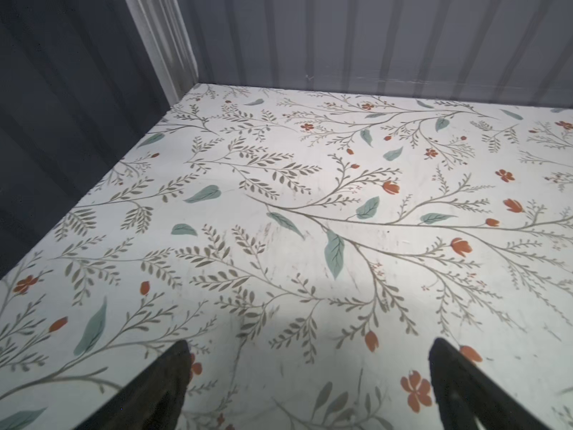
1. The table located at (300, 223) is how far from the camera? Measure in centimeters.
20.2cm.
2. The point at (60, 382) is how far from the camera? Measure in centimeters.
14.8cm.
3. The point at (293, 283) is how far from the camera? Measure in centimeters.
17.0cm.
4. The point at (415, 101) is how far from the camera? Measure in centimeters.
31.5cm.
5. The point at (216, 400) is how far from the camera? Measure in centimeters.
13.4cm.
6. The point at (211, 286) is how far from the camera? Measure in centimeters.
17.5cm.
